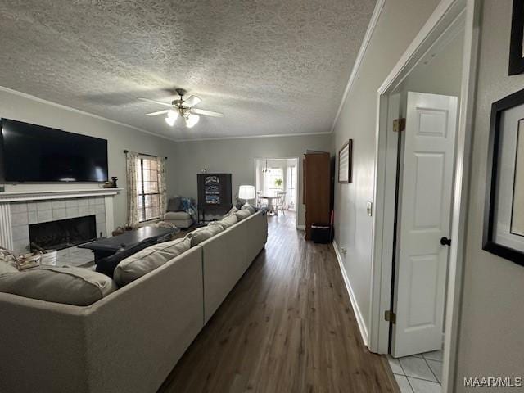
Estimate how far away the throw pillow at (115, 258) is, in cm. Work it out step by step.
Endpoints: (107, 276), (155, 237)
Physical size ≈ 41.0 cm
Apparent size = √((155 − 107)² + (276 − 237)²) = 62 px
Focal length ≈ 210 px
Depth = focal length × physical size / apparent size = 210 × 41.0 / 62 = 138.9 cm
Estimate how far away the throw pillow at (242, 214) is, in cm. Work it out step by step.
Endpoints: (236, 217), (250, 211)
Physical size ≈ 23.3 cm
Apparent size = √((250 − 236)² + (217 − 211)²) = 15 px
Depth = focal length × physical size / apparent size = 210 × 23.3 / 15 = 326.2 cm
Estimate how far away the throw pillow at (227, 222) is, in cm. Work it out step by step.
Endpoints: (220, 224), (236, 215)
Physical size ≈ 24.2 cm
Apparent size = √((236 − 220)² + (224 − 215)²) = 18 px
Depth = focal length × physical size / apparent size = 210 × 24.2 / 18 = 282.3 cm
